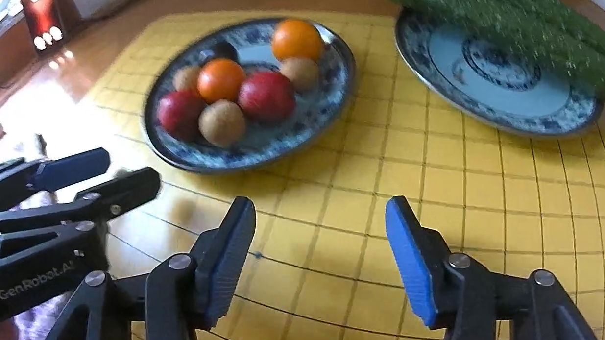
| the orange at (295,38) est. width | 3.4cm |
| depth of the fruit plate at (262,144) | 16.8cm |
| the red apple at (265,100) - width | 3.1cm |
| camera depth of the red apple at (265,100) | 15.8cm |
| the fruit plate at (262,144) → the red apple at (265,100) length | 2.6cm |
